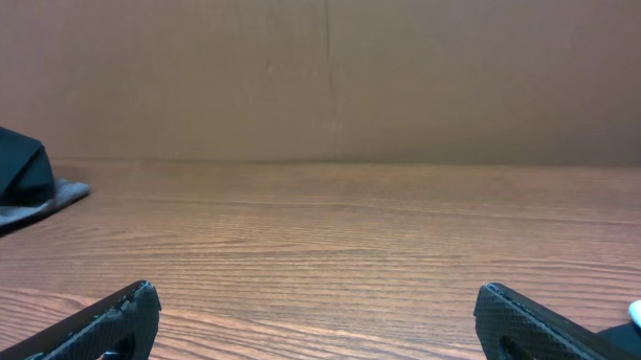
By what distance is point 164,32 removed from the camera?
1.833 feet

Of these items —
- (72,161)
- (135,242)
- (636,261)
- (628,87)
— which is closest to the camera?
(636,261)

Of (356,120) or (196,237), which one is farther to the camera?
(356,120)

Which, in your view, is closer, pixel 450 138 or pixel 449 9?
pixel 449 9

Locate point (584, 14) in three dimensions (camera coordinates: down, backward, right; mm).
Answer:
(-225, -456, 358)

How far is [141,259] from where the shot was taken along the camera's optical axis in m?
0.42

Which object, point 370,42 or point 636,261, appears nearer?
point 636,261

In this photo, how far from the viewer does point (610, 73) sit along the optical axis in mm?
489

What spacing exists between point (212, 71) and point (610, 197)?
635 millimetres

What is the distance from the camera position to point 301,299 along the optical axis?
13.54 inches

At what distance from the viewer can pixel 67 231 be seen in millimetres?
491

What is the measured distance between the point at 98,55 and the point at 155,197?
28.7 cm

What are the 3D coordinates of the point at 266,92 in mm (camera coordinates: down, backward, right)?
(-152, -588, -94)

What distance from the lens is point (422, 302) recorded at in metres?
0.33

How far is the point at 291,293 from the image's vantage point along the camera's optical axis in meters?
0.35

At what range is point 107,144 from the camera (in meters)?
0.72

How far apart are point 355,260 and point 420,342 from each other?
0.12m

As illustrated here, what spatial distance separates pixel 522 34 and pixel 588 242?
0.969 ft

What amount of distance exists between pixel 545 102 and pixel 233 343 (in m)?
0.55

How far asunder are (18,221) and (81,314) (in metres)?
0.63

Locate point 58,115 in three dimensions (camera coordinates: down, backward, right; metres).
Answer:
(-0.137, -0.705, -0.556)

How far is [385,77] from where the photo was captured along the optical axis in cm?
54.5

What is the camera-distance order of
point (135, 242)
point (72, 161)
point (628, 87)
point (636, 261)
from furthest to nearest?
point (72, 161) → point (628, 87) → point (135, 242) → point (636, 261)
